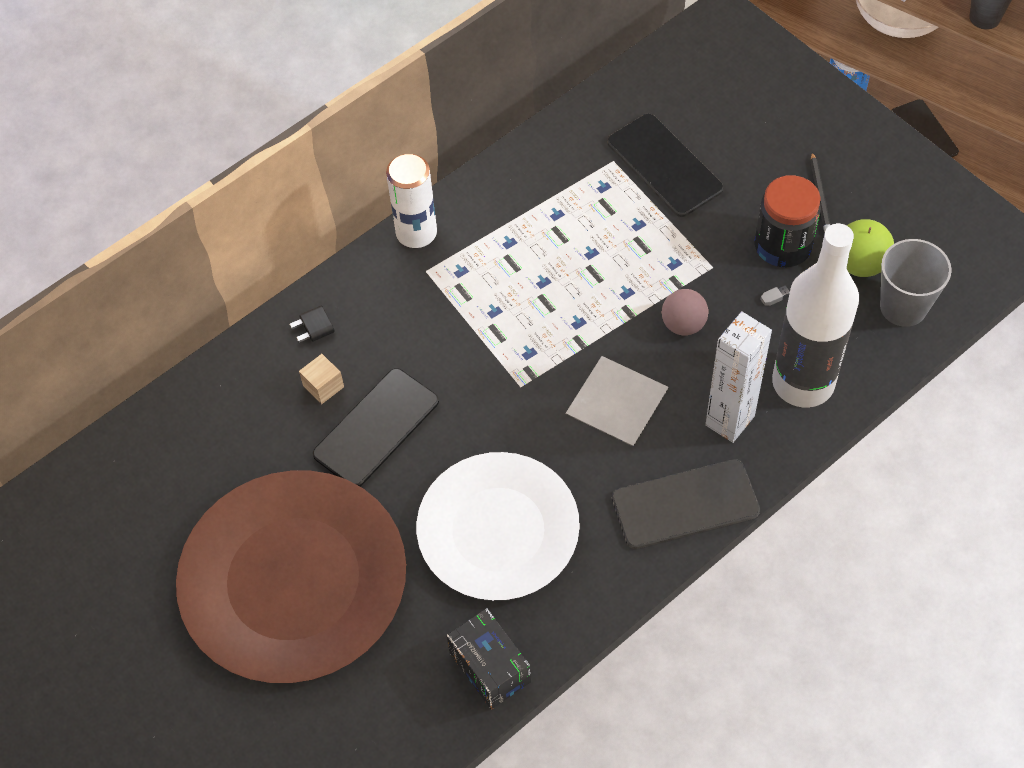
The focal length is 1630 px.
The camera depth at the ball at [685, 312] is 1.96 metres.
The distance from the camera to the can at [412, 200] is 1.99 metres.
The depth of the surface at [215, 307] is 2.13 metres.
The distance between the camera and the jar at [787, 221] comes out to 1.96 metres.
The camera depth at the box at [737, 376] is 1.80 metres.
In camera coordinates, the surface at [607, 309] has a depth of 2.03 metres.
